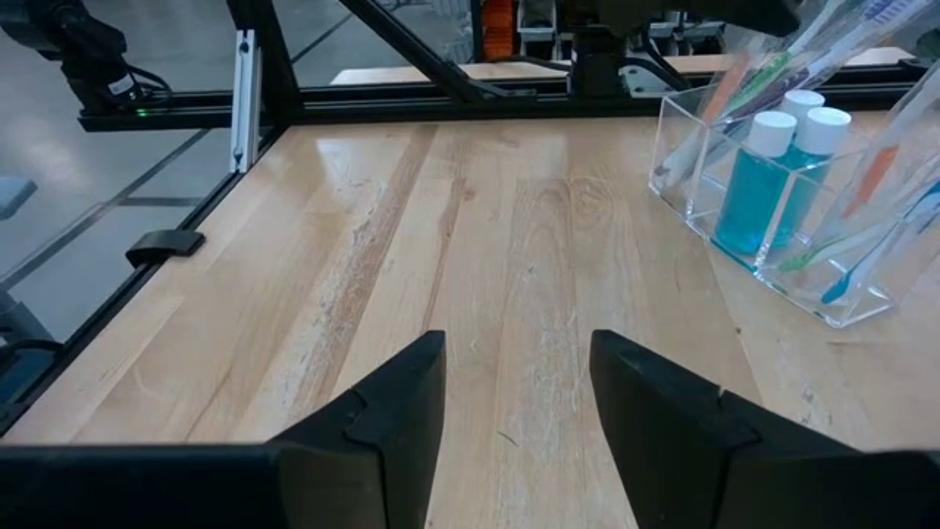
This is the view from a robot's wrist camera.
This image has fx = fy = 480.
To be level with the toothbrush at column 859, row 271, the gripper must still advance 15.0 cm.
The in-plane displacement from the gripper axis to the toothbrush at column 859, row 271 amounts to 20.6 cm right and 3.9 cm down.
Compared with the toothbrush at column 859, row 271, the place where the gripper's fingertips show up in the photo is lower.
